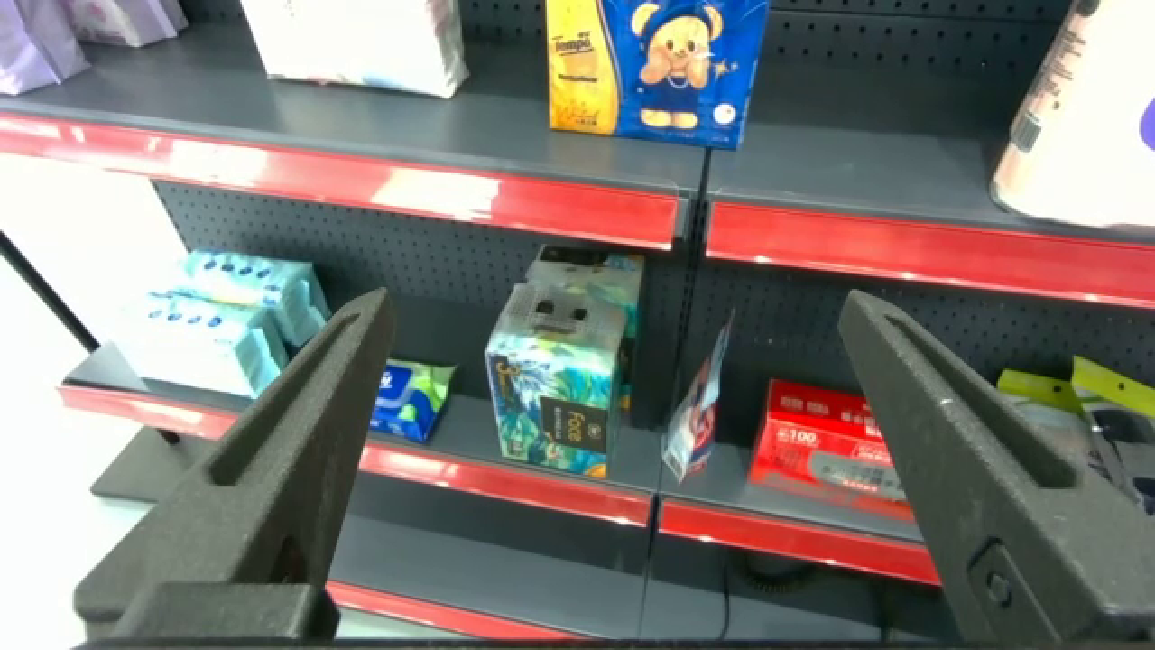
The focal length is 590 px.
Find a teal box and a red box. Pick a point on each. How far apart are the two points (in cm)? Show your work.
Teal box: pixel (554, 342), depth ≈ 61.4 cm
Red box: pixel (820, 448), depth ≈ 64.7 cm
Difference in the image plane ≈ 31.0 cm
Depth difference = 64.7 − 61.4 = 3.3 cm
Total distance = √(difference in the image plane² + depth difference²) = √(31.0² + 3.3²) = 31.2 cm
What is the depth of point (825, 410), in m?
0.652
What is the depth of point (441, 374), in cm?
79.5
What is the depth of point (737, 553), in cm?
100.3
